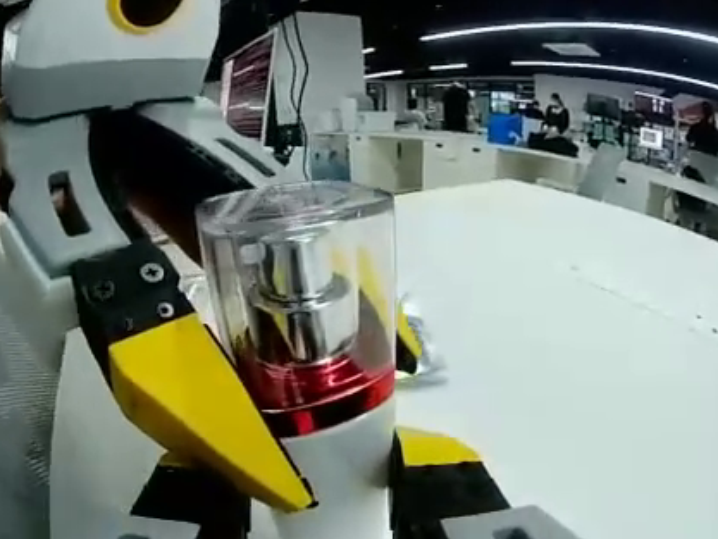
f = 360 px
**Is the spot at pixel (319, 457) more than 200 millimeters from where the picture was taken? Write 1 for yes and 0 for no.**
0

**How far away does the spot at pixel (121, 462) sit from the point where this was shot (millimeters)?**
I'd say 175 millimeters.

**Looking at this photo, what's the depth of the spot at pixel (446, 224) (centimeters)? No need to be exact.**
Somewhere near 64 centimeters.

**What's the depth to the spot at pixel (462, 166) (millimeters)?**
Looks like 2806 millimeters.

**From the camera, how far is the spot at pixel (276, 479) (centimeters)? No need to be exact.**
The camera is 7 centimeters from the spot at pixel (276, 479).

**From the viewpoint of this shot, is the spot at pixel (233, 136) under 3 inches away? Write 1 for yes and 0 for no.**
0

